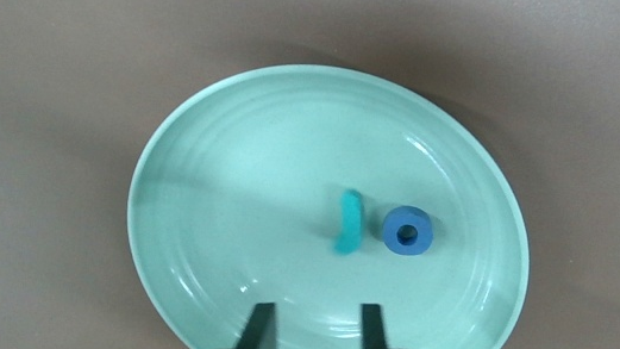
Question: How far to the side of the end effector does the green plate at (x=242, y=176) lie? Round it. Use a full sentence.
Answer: The lateral shift required before the jaws line up with the green plate is 4 cm to the left.

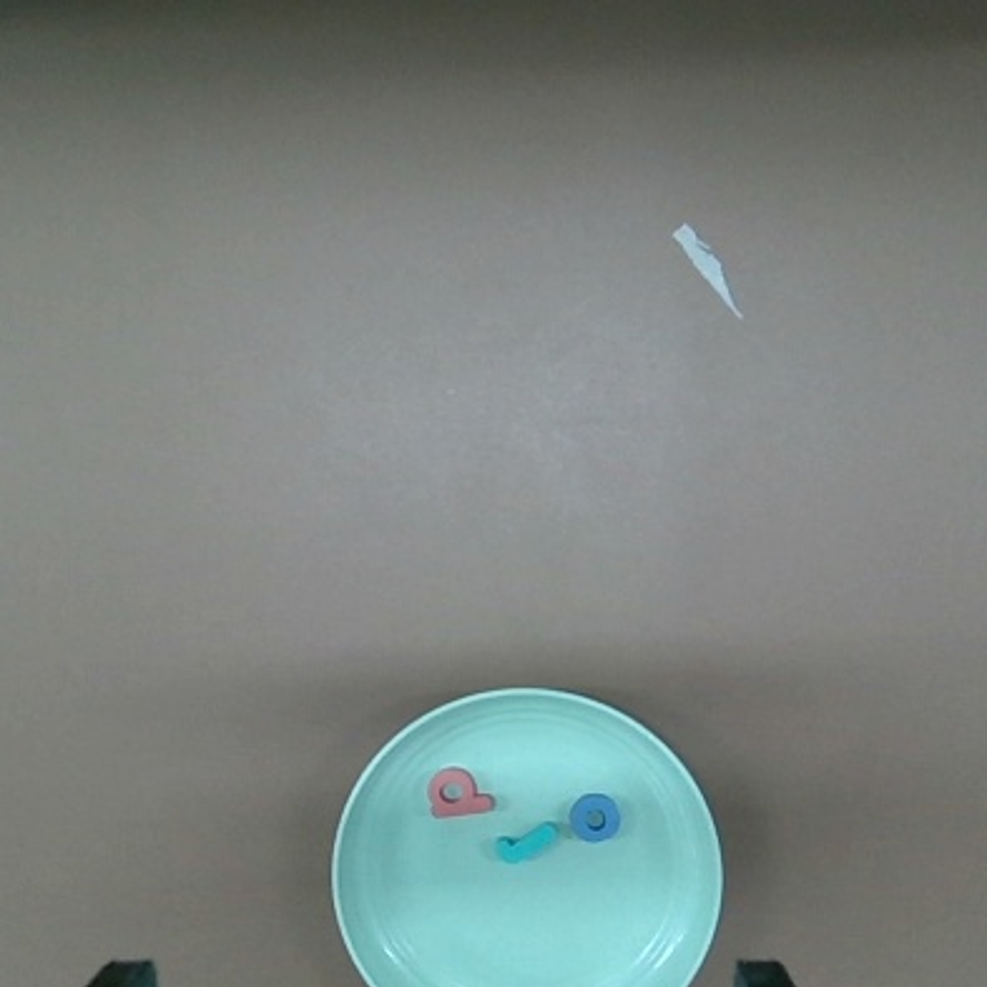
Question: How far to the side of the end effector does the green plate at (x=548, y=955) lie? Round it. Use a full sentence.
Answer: The lateral shift required before the jaws line up with the green plate is 3 cm to the right.

